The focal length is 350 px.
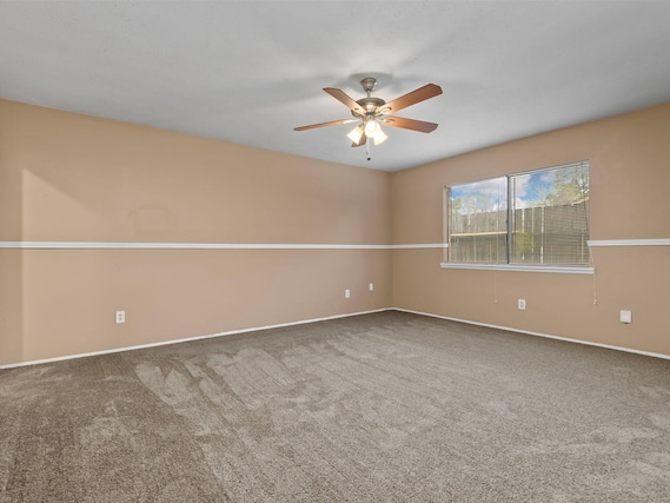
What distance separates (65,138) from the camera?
10.9 ft

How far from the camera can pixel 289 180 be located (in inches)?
194

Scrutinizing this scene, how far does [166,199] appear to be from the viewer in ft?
12.8

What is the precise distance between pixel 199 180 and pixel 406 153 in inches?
110

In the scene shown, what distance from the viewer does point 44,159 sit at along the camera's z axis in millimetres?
3203

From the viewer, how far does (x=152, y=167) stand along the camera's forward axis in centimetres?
381

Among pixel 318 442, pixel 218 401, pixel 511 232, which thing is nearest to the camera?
pixel 318 442

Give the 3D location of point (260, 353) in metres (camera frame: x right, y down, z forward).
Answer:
(-0.75, 1.03, 3.52)

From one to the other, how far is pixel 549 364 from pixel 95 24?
170 inches

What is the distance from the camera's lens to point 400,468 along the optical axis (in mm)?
1705

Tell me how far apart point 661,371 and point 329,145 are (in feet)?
13.0

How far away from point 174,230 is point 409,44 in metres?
3.04

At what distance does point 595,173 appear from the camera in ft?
12.7

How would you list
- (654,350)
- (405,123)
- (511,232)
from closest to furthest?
(405,123)
(654,350)
(511,232)

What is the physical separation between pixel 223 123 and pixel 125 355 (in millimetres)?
2582

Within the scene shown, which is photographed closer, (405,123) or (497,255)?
(405,123)

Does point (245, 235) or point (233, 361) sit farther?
point (245, 235)

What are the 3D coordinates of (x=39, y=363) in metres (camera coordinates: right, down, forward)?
(-2.72, 1.03, 3.13)

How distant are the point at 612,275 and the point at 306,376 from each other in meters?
3.32

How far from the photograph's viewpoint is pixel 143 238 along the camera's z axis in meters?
3.76

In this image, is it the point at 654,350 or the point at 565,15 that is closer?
the point at 565,15

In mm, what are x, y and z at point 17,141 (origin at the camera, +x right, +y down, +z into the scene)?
(-2897, -997, 3083)

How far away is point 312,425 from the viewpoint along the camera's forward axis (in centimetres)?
209
